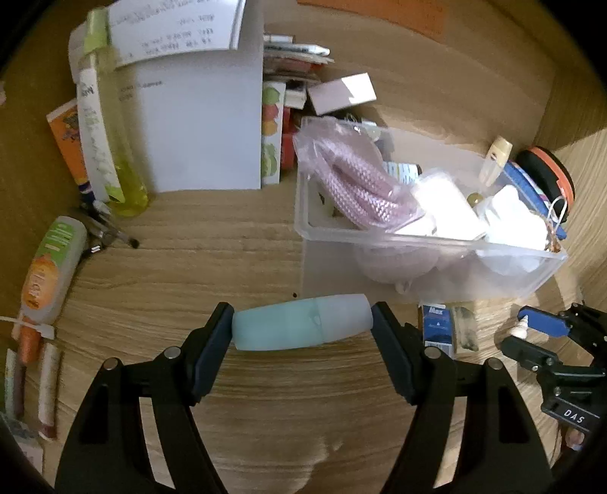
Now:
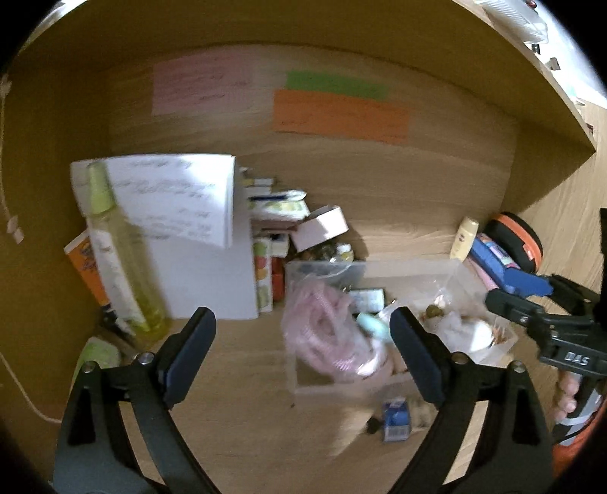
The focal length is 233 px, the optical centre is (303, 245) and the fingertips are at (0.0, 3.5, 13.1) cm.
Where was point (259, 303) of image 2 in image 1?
[264, 168]
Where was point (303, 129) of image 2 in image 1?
[329, 2]
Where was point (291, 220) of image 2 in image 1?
[312, 61]
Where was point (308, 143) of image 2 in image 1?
[334, 17]
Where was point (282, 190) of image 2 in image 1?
[302, 44]
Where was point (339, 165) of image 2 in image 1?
[367, 42]
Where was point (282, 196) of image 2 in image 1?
[302, 49]
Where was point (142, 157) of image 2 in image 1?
out of view
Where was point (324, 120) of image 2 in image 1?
out of view
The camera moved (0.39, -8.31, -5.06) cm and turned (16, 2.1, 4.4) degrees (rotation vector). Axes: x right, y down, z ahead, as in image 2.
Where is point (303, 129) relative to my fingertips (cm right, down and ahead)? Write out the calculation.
In image 1: (329, 2)
Lens distortion: too large to triangulate
Depth by eye ≈ 29.4 cm
Right of the camera ≈ 0.0 cm
Down from the camera ≈ -16.1 cm
Offset = (right, down, depth) − fingertips = (0.0, -16.1, 29.4) − (0.0, 3.5, 13.1) = (0.0, -19.6, 16.3) cm
Between the fingers? no
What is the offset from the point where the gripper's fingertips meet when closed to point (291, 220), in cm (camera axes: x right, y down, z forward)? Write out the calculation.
In image 1: (312, 61)
Lens distortion: too large to triangulate
Depth by eye ≈ 24.4 cm
Right of the camera = (x − centre x) × depth ÷ focal length = (291 − 303) × 24.4 ÷ 233 = -1.3 cm
Down from the camera = (y − centre y) × depth ÷ focal length = (220 − 245) × 24.4 ÷ 233 = -2.6 cm
Offset = (right, down, depth) − fingertips = (-1.3, -2.6, 24.4) − (0.0, 3.5, 13.1) = (-1.3, -6.1, 11.3) cm
Between the fingers? no
